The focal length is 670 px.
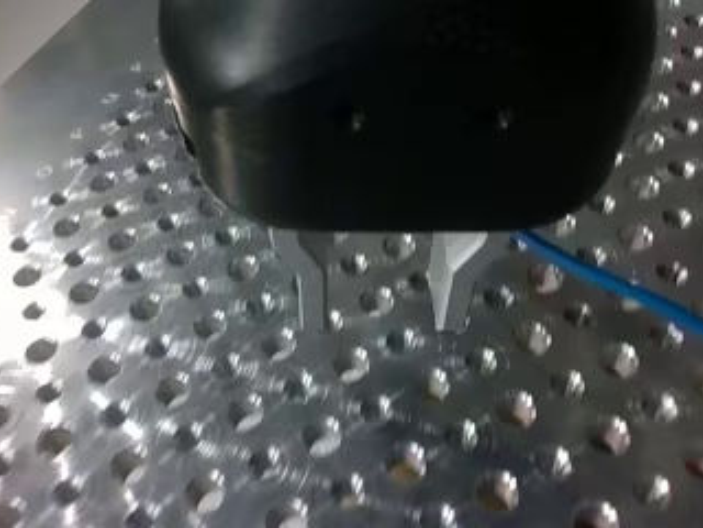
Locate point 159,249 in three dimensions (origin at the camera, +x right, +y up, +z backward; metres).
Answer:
(-0.057, 0.004, -0.196)

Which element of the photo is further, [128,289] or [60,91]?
[60,91]

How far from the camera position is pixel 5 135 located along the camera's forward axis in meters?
0.24

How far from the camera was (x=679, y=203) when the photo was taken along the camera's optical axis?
0.19m

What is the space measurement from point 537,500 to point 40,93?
8.79 inches

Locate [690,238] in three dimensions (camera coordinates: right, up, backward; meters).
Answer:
(0.091, 0.007, -0.182)

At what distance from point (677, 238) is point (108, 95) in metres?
0.20

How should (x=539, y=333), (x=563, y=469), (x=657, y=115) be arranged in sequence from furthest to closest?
(x=657, y=115)
(x=539, y=333)
(x=563, y=469)

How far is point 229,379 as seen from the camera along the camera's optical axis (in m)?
0.17

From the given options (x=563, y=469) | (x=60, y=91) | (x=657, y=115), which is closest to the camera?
(x=563, y=469)

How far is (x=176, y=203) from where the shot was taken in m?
0.21

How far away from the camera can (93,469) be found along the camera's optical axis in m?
0.15

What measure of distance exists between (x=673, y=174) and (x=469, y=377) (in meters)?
0.09

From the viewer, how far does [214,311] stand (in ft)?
0.59

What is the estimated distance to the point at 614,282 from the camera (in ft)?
0.56

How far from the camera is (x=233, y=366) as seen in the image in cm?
16.8

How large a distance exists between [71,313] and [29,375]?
0.02 m

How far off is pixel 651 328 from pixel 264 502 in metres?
0.10

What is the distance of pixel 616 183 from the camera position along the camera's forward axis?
197 millimetres

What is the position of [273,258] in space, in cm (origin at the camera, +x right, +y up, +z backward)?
(-2.2, 0.2, -19.0)

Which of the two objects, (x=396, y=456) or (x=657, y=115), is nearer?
(x=396, y=456)

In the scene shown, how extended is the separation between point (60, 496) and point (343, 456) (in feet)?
0.21
